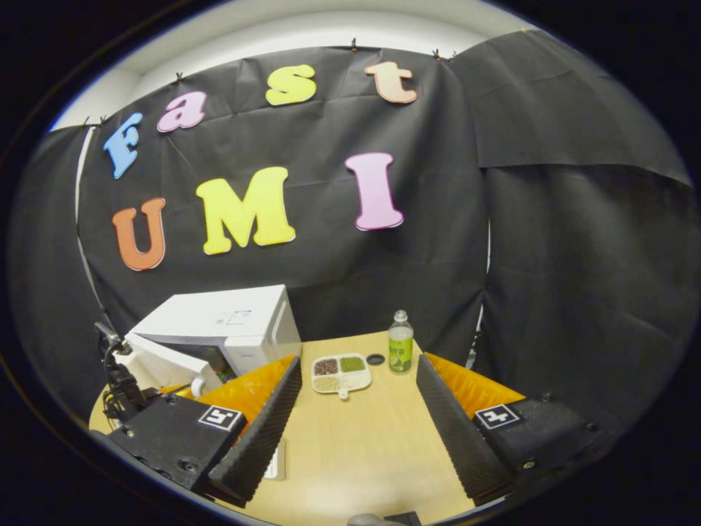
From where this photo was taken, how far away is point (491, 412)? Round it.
6 centimeters

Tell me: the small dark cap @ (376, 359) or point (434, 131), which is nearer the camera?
The small dark cap @ (376, 359)

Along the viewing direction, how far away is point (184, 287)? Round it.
74 centimeters

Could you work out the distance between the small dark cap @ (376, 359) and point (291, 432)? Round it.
33 centimeters

